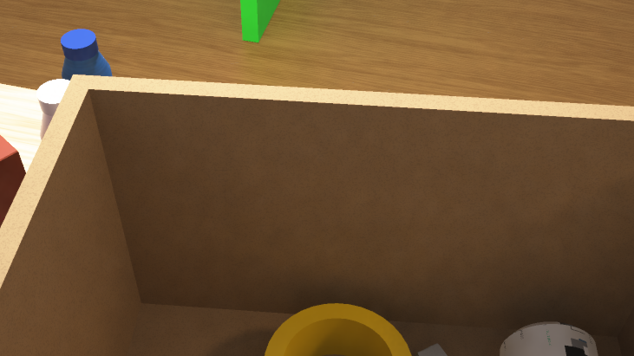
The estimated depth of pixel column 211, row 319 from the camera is 0.593 m.
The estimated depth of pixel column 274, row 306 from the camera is 0.593 m.
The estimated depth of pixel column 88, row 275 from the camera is 0.469 m.
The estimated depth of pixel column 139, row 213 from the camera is 0.525 m.
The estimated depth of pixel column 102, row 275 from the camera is 0.498 m.
